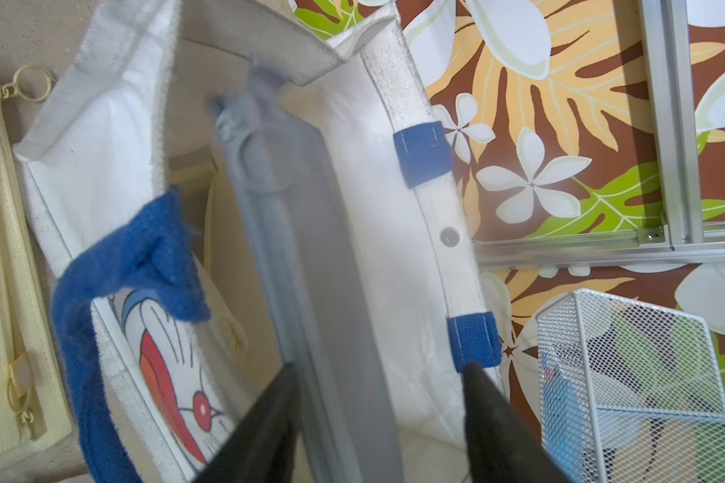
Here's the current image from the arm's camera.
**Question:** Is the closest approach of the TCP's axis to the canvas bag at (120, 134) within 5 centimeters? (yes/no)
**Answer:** no

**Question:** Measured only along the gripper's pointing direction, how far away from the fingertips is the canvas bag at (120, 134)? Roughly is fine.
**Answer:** roughly 7 centimeters

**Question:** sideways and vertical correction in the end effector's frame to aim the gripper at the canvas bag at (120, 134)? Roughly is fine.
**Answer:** 11 centimeters left / 5 centimeters up

